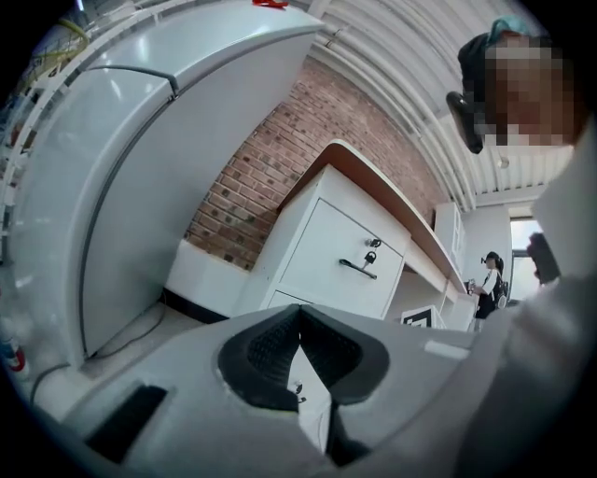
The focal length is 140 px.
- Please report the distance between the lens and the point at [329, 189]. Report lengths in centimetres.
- The point at [329, 189] sits 27.1cm from the camera.
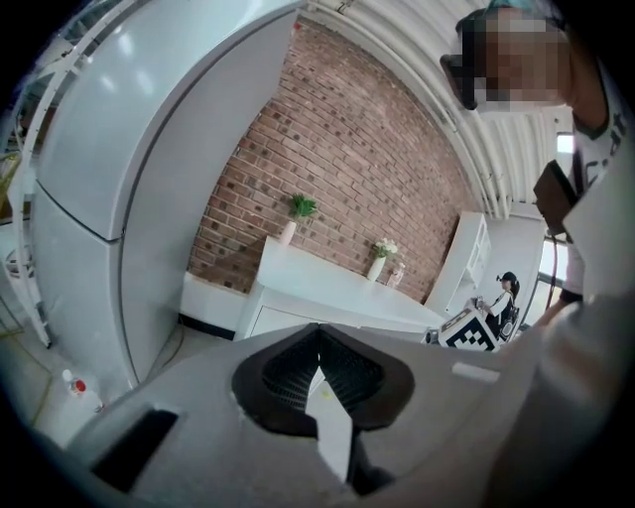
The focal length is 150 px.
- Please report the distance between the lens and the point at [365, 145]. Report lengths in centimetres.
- The point at [365, 145] sits 88.4cm from the camera.
